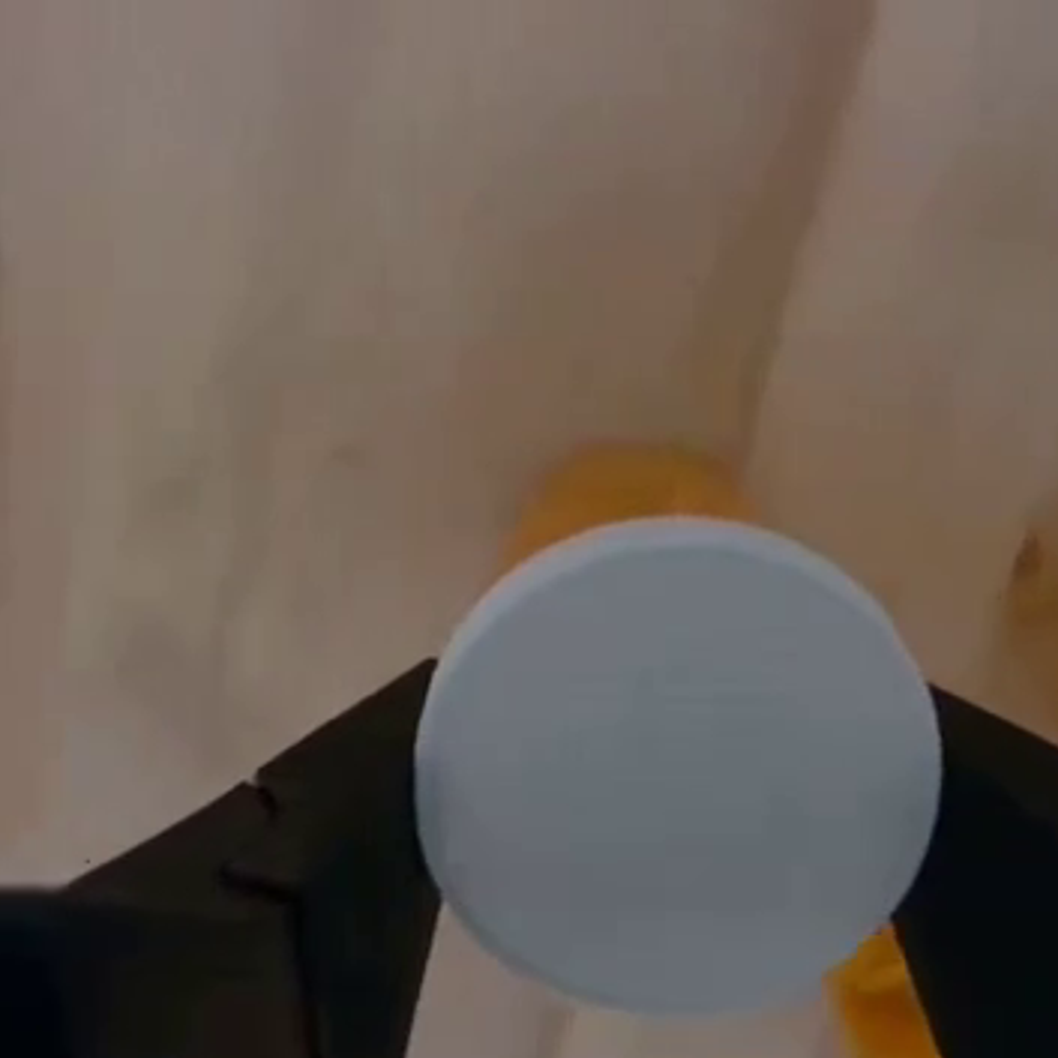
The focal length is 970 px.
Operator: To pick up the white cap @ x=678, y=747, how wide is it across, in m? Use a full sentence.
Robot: Width-wise, the white cap @ x=678, y=747 comes in at 0.043 m.
